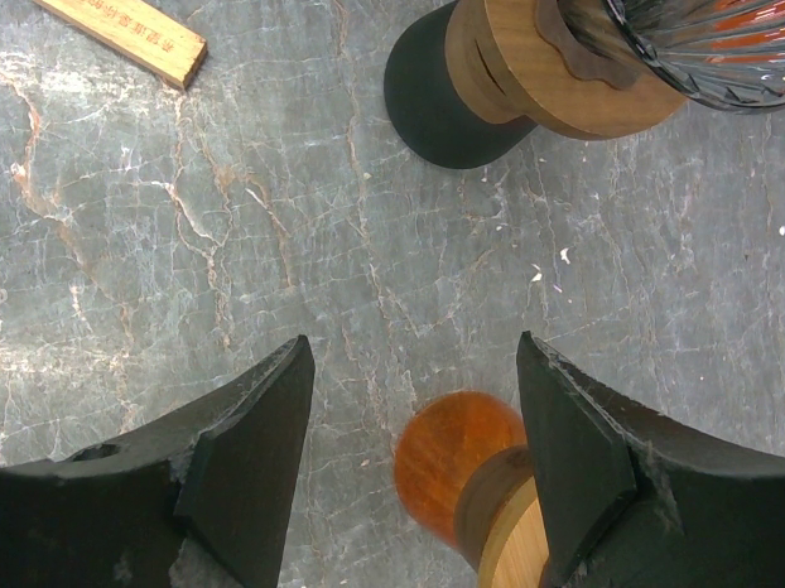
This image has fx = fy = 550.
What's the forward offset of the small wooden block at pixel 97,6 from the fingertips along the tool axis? ~17.9 cm
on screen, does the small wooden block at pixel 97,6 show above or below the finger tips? above
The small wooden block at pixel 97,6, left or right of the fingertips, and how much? 14.9 cm to the left
